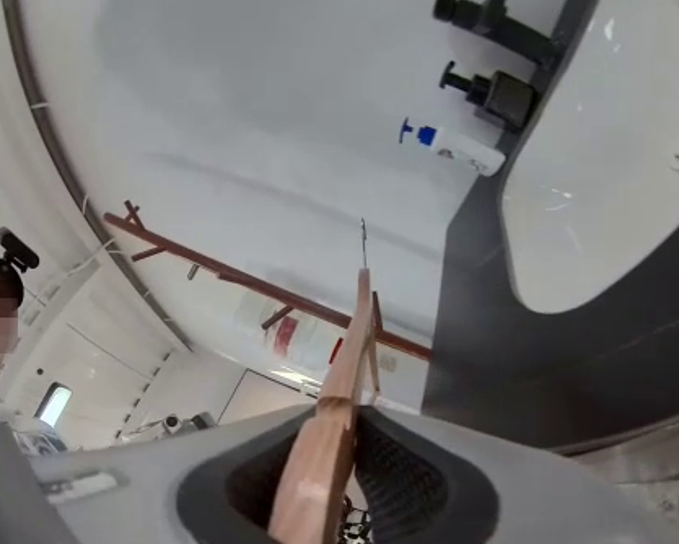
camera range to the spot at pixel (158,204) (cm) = 93.3
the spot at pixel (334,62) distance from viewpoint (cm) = 38.9
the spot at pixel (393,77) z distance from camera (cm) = 37.8
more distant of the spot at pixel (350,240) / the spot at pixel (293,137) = spot at pixel (350,240)
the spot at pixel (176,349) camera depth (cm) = 291.8
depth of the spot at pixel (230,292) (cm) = 127.1
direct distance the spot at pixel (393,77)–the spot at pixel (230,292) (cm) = 121.7
